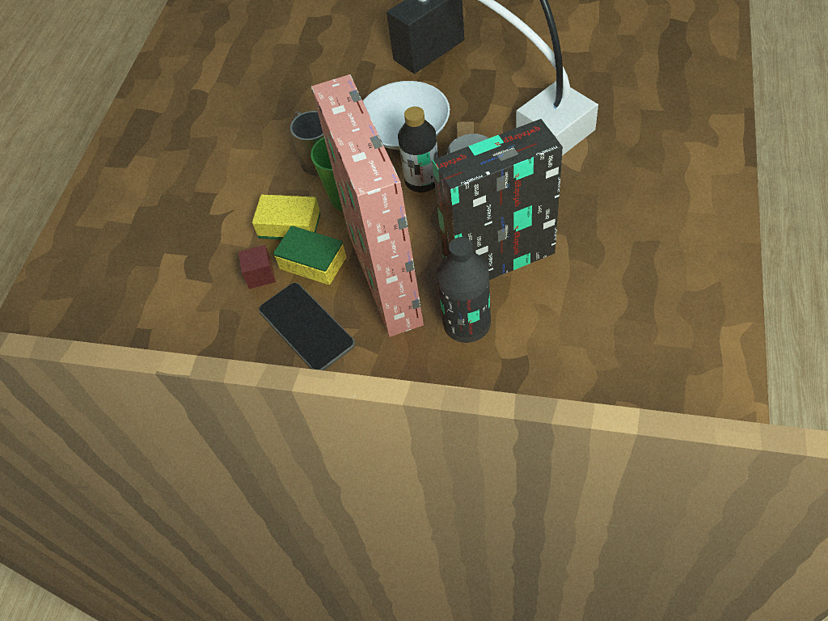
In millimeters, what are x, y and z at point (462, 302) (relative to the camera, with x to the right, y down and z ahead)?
(63, -11, 1091)

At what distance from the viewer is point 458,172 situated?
105.4 centimetres

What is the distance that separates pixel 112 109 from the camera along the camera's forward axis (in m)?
1.527

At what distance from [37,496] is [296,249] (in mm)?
490

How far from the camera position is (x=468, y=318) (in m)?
1.125

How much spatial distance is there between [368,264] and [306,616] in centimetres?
56.3

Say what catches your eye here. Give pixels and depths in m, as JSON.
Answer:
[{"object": "sponge", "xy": [310, 255], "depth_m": 1.240}, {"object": "phone", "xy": [306, 327], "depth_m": 1.208}]

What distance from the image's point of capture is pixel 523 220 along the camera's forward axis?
3.775 feet

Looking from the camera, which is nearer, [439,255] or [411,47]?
[439,255]

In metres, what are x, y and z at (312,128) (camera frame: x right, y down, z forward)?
(-0.169, -0.302, 1.381)

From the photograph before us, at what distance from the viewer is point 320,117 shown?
1073mm

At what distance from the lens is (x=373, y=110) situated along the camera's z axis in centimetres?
143.0

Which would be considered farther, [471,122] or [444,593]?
[471,122]

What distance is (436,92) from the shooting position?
4.644 ft

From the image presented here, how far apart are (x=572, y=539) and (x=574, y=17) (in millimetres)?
1098

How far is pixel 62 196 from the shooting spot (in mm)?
1416

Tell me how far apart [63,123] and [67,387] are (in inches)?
97.80
